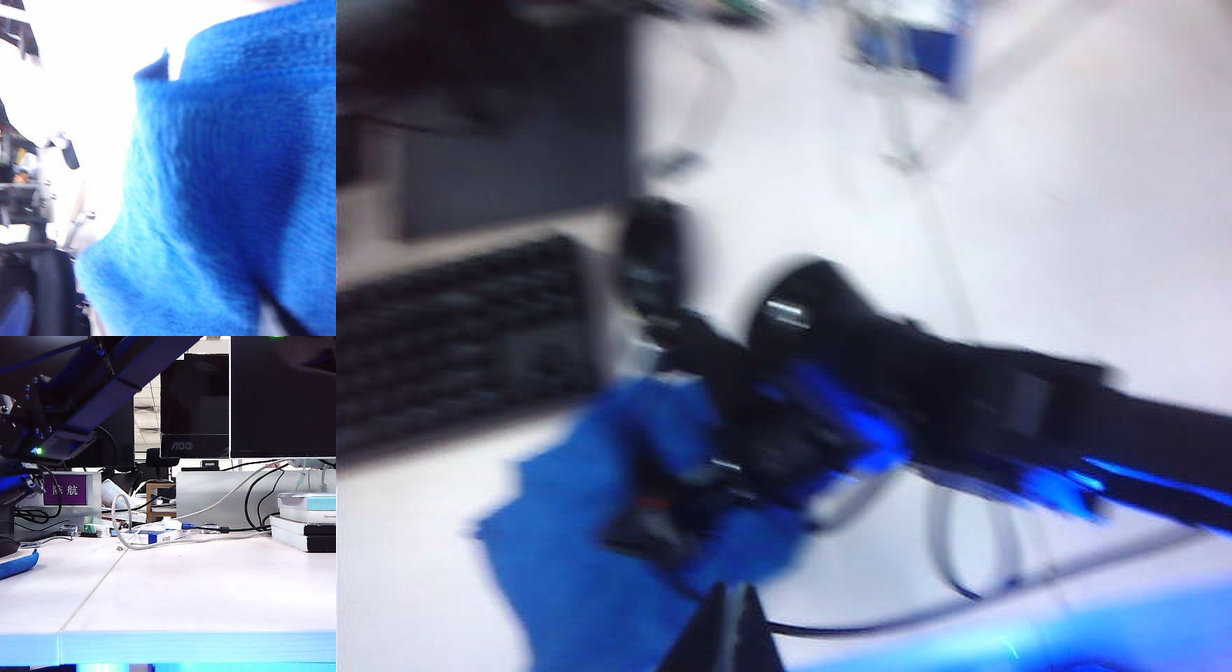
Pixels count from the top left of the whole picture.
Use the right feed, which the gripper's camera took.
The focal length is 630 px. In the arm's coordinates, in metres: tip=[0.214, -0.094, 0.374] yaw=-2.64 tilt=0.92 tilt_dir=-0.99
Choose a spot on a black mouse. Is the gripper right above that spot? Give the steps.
Black mouse: at (656, 245)
Where the gripper would land: (826, 612)
Offset right in the picture ≈ -0.133 m
Offset up in the picture ≈ 0.257 m
Picture right, in the arm's axes = (cos(yaw), sin(yaw)) = (cos(-2.64), sin(-2.64)) = (-0.877, -0.481)
Picture up, in the arm's axes = (-sin(yaw), cos(yaw)) = (0.481, -0.877)
Move = offset right × picture right + offset up × picture up = -0.133 × (-0.877, -0.481) + 0.257 × (0.481, -0.877) = (0.240, -0.161) m
Goal = tip + move = (0.214, -0.094) + (0.240, -0.161) = (0.454, -0.255) m
Distance to move = √(0.240² + (-0.161)²) = 0.289 m
Lined up (within 0.02 m)? 0.289 ≥ 0.02, so no
